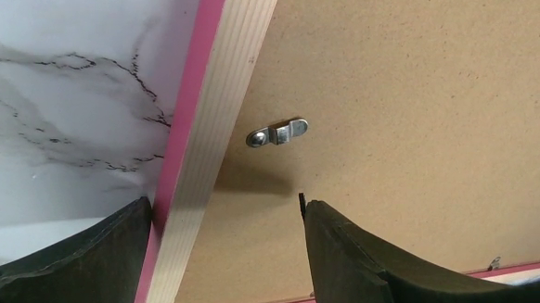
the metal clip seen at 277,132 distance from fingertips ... 3.8 centimetres
